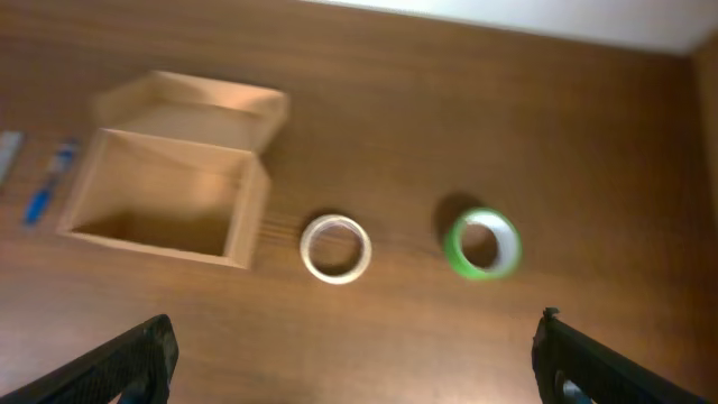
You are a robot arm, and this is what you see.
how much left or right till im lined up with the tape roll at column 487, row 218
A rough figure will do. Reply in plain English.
Should be 18 cm right.
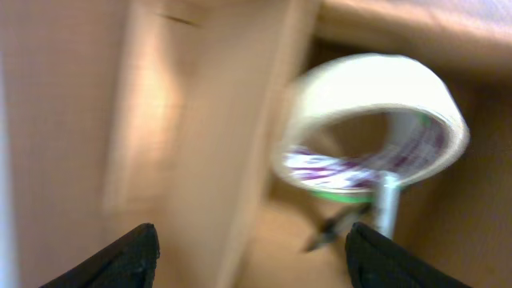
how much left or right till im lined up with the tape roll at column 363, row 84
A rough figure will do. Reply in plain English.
Should be 4 cm right.
